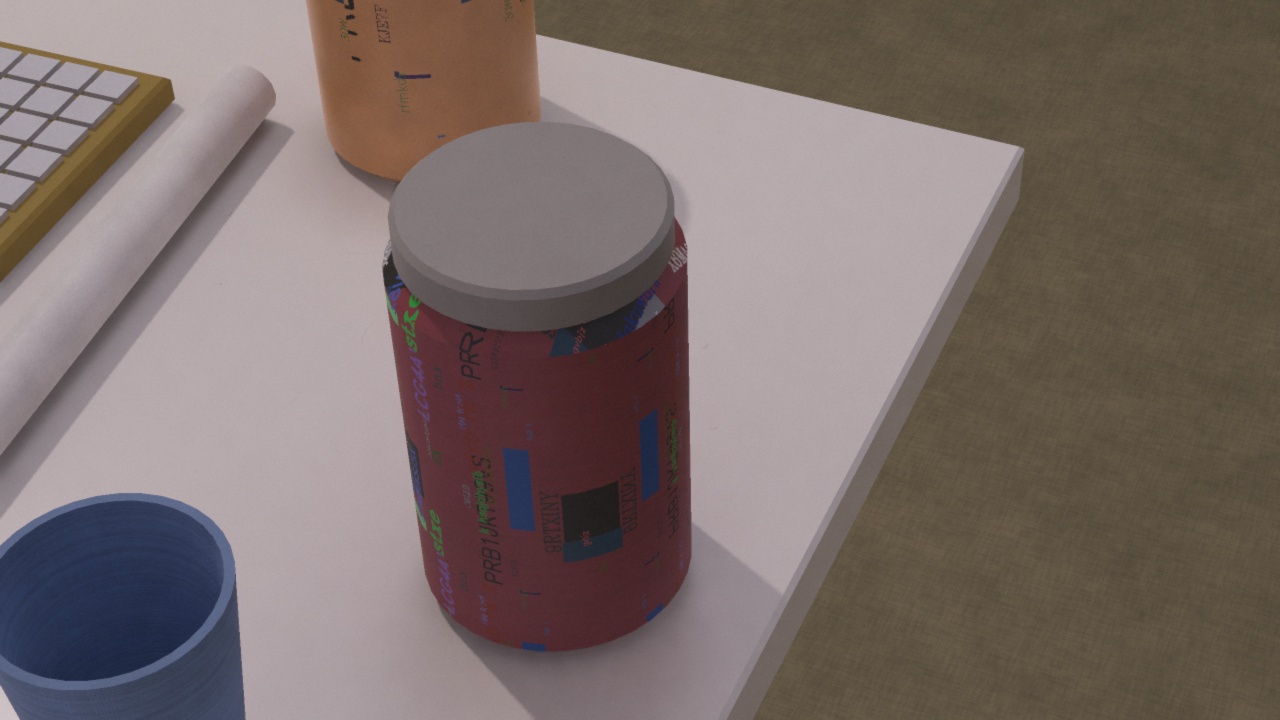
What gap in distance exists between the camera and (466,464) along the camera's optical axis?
23.98 inches

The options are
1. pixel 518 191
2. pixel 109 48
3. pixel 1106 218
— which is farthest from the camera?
pixel 1106 218

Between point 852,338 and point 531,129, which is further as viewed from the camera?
point 852,338

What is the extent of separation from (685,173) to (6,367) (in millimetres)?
277

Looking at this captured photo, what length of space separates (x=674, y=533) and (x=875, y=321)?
0.528 feet

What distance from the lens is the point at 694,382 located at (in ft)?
2.479

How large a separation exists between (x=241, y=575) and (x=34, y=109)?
0.892 feet

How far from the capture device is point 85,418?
750 mm

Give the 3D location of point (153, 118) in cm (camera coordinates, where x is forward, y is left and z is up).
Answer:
(88.1, 20.4, 10.1)

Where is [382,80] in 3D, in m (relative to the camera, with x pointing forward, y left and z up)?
(0.809, 0.099, 0.108)

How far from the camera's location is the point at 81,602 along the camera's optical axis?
0.597 meters

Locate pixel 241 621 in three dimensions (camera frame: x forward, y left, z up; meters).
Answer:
(0.677, 0.129, -0.084)

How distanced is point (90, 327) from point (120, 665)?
18.7cm

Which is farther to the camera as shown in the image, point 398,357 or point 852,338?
point 852,338

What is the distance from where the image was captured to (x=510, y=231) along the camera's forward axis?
0.583 m

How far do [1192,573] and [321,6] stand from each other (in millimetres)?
974

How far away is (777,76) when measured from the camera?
2057 mm

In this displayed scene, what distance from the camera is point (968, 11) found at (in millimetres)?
2134

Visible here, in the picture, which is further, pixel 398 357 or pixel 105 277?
pixel 105 277

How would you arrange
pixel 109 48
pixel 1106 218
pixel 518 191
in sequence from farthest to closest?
pixel 1106 218, pixel 109 48, pixel 518 191

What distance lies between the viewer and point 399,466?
72.8 centimetres

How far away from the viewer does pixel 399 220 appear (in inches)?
23.16

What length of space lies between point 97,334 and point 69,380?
26 mm
